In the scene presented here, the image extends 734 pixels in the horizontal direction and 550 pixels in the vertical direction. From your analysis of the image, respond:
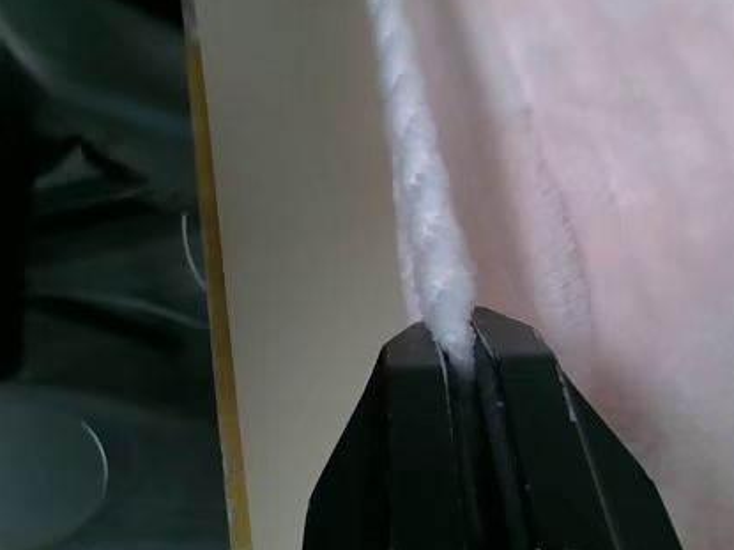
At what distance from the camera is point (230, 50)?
178 mm

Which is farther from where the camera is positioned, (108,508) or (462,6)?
(108,508)

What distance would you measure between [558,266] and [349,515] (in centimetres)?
8.0

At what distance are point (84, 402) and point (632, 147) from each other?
0.258 meters

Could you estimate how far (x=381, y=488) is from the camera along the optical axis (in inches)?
2.50

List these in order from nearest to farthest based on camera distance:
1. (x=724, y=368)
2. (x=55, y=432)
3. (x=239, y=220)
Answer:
(x=724, y=368), (x=239, y=220), (x=55, y=432)

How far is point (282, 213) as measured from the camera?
0.154m

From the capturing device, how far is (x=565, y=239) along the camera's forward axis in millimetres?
131

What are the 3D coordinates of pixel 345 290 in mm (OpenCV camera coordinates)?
(-4, 3, 141)

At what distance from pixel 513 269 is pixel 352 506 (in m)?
0.077

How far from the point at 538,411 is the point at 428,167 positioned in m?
0.064

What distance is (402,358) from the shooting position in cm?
7.6

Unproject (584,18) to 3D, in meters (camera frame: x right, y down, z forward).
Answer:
(0.049, -0.057, 0.157)

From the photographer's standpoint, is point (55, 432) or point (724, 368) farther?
point (55, 432)

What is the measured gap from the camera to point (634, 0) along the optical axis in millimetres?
157

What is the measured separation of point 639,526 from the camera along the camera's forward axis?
6.0cm

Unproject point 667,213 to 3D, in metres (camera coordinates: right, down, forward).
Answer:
(0.057, -0.012, 0.130)

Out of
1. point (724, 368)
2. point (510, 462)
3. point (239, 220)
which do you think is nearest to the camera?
point (510, 462)

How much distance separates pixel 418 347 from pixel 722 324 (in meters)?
0.067

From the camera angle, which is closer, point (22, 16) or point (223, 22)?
point (223, 22)

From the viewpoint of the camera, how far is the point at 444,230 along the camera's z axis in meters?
0.106

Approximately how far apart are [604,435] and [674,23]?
4.70 inches

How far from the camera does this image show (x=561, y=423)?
6.7 centimetres
